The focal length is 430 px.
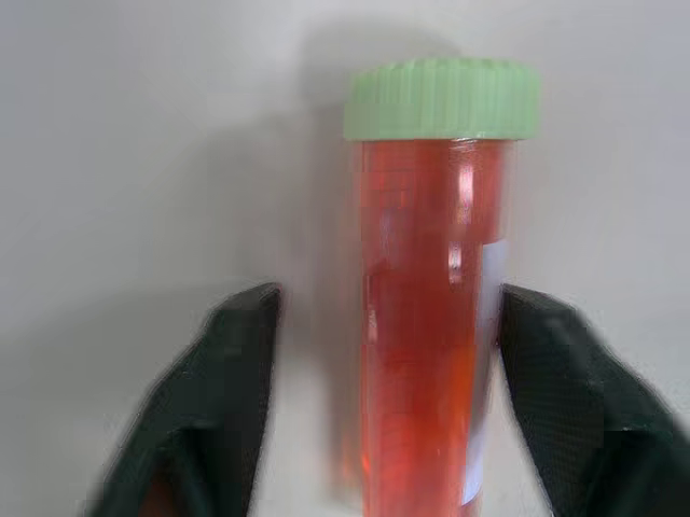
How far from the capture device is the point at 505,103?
0.238ft

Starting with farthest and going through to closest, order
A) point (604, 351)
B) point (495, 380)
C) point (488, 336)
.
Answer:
point (495, 380)
point (488, 336)
point (604, 351)

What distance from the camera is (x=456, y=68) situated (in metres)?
0.069

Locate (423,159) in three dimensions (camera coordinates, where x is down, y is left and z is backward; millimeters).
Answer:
(-18, -14, -76)

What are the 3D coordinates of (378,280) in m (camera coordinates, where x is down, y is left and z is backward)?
(0.004, -0.007, -0.084)

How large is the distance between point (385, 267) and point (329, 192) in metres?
0.026

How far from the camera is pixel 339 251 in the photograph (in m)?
0.102

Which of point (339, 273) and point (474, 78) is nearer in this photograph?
point (474, 78)

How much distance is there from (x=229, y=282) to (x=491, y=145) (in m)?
0.066

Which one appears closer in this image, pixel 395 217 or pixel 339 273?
pixel 395 217

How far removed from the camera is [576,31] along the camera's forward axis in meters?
0.089

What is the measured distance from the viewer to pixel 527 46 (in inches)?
3.53

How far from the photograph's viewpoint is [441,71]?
0.227ft

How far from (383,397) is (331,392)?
0.025m

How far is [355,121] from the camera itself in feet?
0.260

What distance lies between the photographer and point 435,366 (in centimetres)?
8.5

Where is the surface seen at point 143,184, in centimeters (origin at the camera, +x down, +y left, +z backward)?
(-1.8, 4.6, -9.9)

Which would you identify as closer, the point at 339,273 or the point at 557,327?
the point at 557,327

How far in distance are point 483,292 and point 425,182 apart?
0.025m

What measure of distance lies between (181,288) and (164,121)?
0.129ft

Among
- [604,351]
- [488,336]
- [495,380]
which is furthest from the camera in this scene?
[495,380]

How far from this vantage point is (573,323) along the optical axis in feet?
0.244
